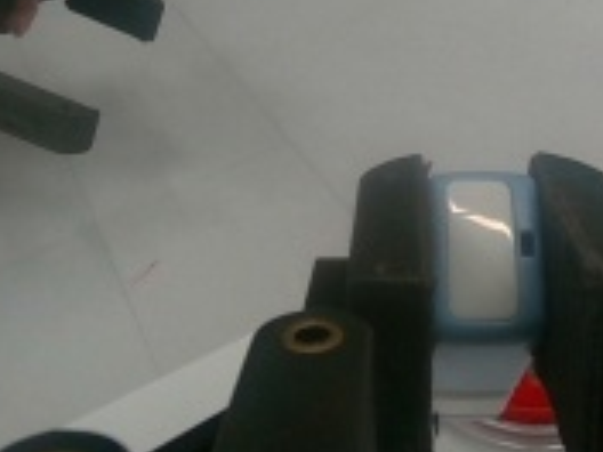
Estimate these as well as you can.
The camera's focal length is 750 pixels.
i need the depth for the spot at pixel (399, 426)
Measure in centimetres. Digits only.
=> 7.8
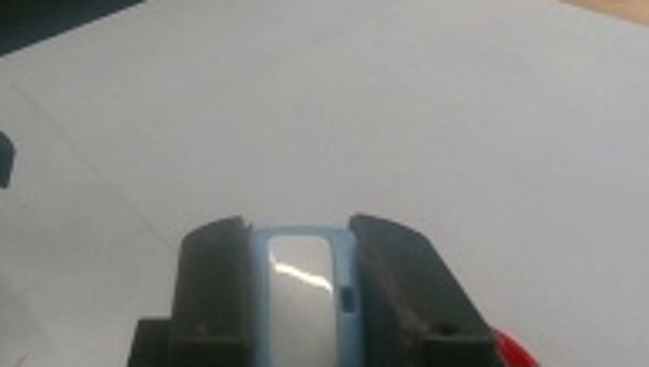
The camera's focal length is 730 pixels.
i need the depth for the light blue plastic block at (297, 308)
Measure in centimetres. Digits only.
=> 8.9
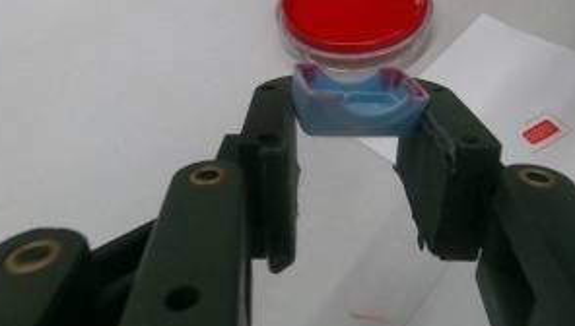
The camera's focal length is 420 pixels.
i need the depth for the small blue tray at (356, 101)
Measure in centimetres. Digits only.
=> 7.3
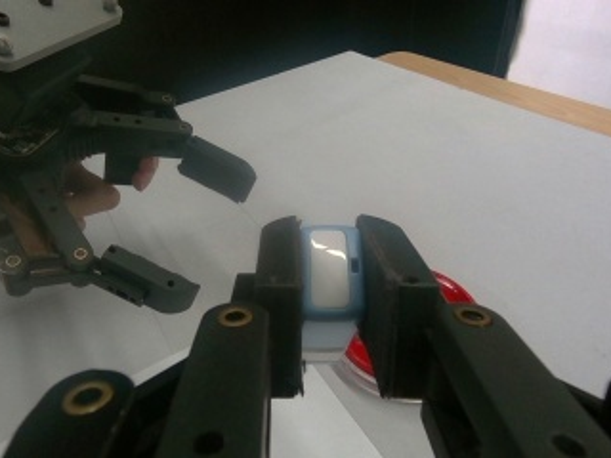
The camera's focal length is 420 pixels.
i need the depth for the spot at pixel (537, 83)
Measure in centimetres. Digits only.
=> 160.8
